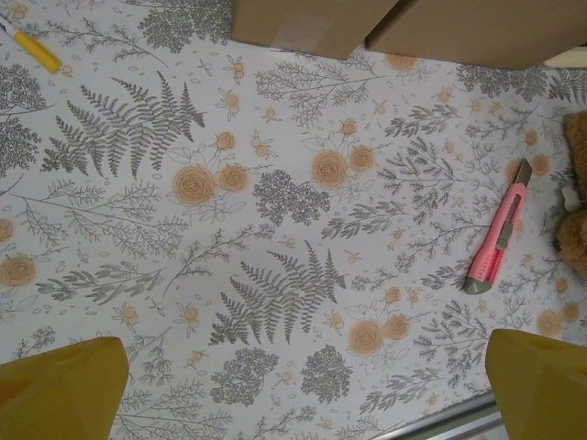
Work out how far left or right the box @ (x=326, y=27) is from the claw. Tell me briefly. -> Should be 1.0 in to the right.
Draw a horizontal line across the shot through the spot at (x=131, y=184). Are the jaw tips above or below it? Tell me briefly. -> The jaw tips appear below the spot at (x=131, y=184) in the shot.
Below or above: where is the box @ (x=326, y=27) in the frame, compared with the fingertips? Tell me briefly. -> In the frame, the box @ (x=326, y=27) is above the fingertips.
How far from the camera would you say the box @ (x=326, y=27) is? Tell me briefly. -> 13.6 in or so.
